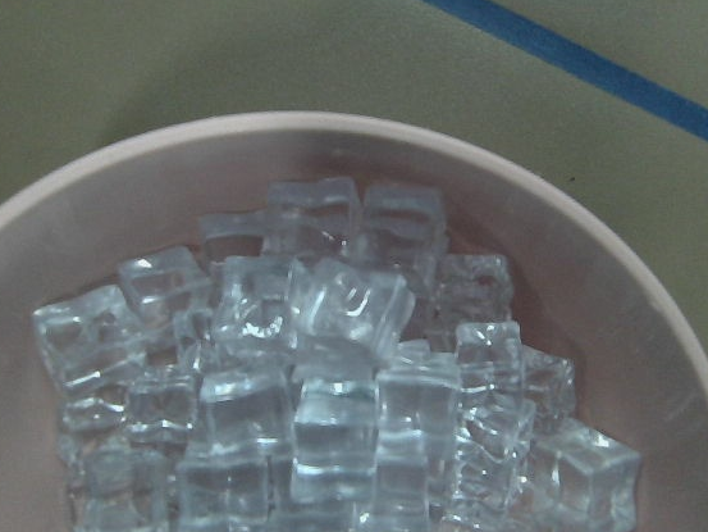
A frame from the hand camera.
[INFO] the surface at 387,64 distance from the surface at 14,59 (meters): 0.13
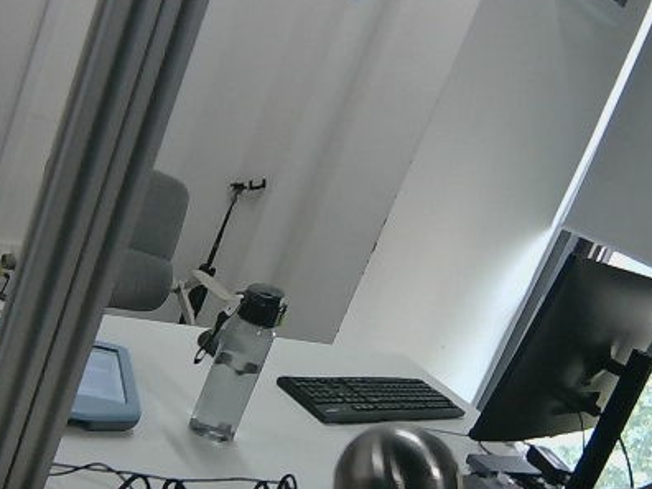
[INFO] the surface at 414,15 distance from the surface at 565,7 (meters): 0.52
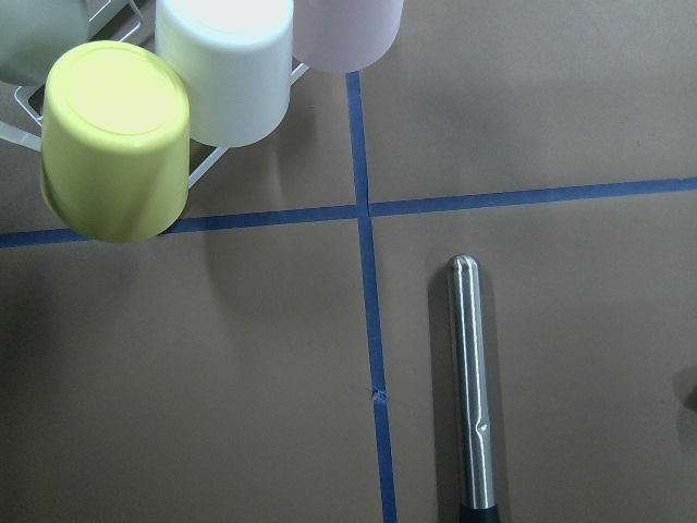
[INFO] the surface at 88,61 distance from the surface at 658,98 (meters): 0.37
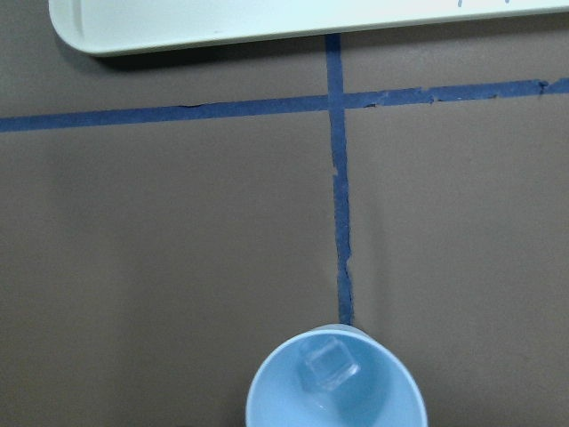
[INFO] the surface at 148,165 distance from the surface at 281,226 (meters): 0.10
